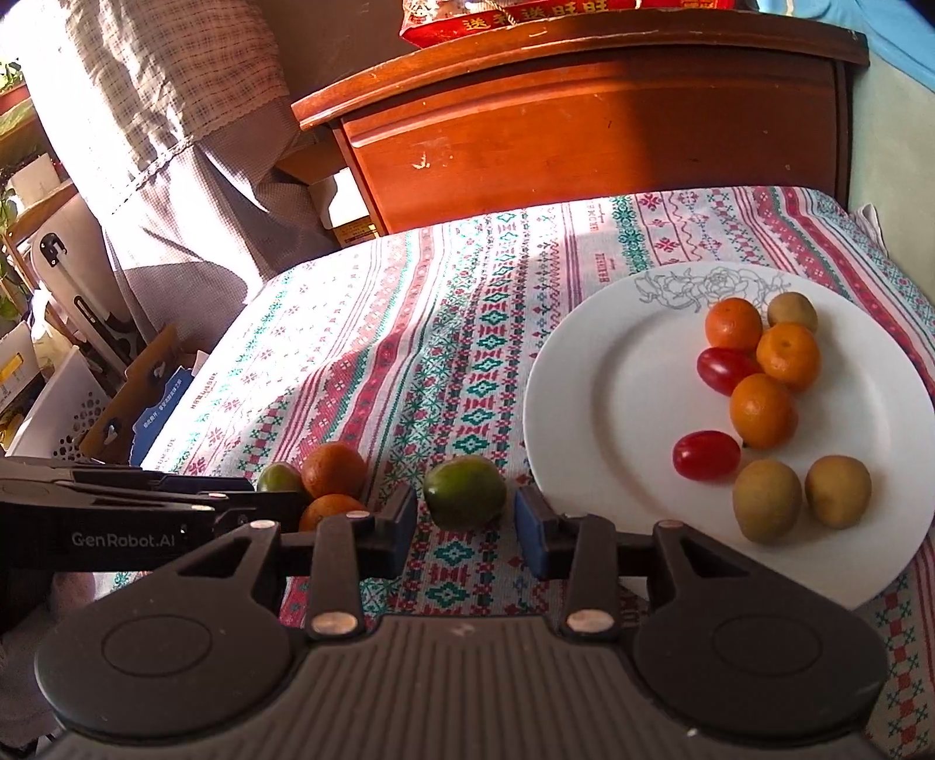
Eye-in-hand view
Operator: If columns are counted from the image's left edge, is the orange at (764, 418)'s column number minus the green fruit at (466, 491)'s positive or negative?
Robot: positive
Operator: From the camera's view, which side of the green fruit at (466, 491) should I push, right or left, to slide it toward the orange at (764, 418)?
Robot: left
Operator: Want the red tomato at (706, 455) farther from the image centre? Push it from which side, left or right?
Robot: left
